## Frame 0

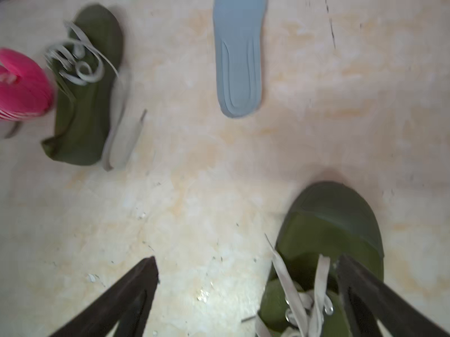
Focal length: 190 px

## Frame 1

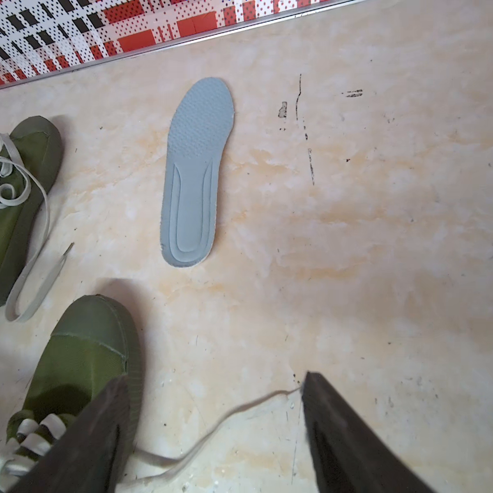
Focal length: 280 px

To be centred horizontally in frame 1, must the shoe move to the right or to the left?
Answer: right
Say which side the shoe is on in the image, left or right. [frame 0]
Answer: right
